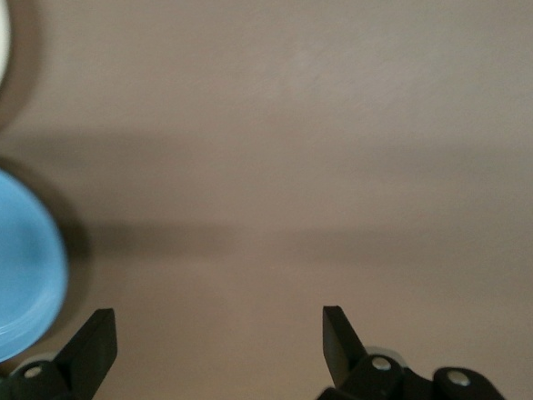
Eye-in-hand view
The blue plate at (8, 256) is located 10 inches from the end effector's fingertips.
